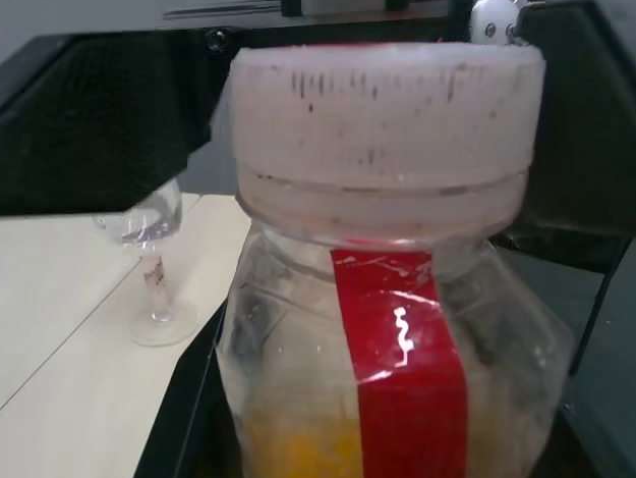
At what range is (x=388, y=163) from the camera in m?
0.065

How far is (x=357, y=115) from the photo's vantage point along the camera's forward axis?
2.45 inches

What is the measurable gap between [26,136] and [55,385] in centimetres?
32.6

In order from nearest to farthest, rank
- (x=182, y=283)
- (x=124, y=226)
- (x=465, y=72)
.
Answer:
(x=465, y=72), (x=124, y=226), (x=182, y=283)

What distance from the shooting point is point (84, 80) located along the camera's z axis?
0.070m

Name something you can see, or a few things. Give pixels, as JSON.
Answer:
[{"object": "wine glass", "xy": [155, 262]}]

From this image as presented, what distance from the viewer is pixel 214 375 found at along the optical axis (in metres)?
0.065

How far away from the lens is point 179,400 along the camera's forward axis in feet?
0.210

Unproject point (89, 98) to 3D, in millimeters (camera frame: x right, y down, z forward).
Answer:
(-41, -25, 71)

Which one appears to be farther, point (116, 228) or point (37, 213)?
point (116, 228)

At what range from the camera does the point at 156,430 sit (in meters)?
0.061

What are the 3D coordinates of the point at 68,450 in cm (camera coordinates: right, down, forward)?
(-17.0, 14.4, 26.8)

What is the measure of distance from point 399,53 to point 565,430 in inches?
2.50

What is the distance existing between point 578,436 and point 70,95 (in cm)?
10.0

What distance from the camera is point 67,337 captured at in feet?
1.182

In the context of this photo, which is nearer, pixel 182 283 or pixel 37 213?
pixel 37 213

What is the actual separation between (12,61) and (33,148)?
0.018m

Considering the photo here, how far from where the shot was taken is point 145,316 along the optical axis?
385 millimetres
